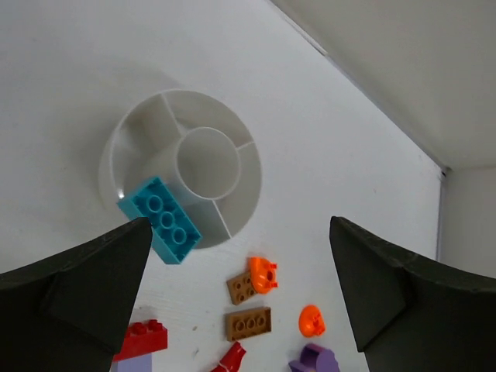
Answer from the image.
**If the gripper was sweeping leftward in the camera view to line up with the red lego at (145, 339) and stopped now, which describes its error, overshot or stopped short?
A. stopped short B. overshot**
A.

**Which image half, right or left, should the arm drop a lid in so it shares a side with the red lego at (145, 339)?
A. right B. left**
B.

